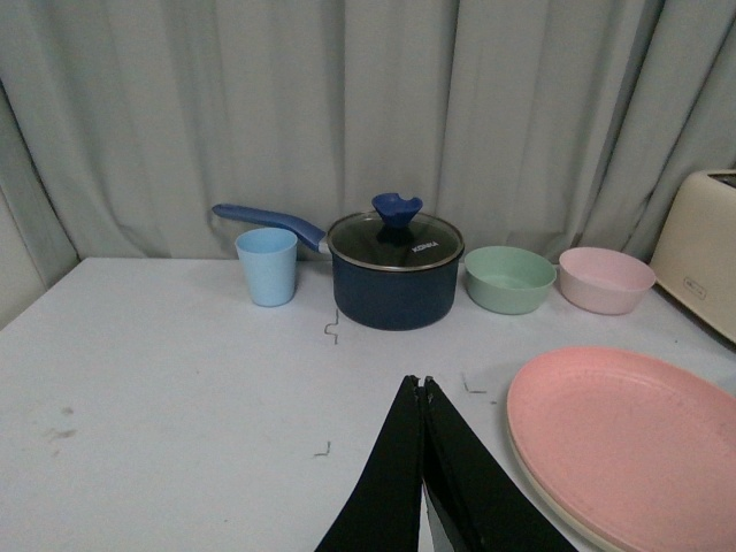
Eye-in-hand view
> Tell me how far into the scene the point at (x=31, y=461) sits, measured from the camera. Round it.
Approx. 15 in.
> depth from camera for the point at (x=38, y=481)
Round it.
Approx. 15 in.
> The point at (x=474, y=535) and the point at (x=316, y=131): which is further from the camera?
The point at (x=316, y=131).
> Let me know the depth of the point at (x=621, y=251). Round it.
Approx. 27 in.
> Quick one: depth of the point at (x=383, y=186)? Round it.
Approx. 24 in.
